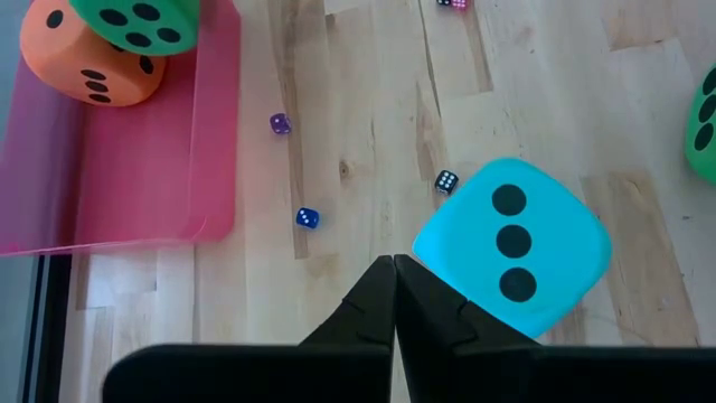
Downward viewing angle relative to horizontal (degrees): 71 degrees
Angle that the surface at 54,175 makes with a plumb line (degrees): 13 degrees
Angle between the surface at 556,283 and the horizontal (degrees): 2 degrees
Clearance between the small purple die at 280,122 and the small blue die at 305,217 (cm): 7.2 centimeters
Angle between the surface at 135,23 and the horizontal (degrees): 80 degrees
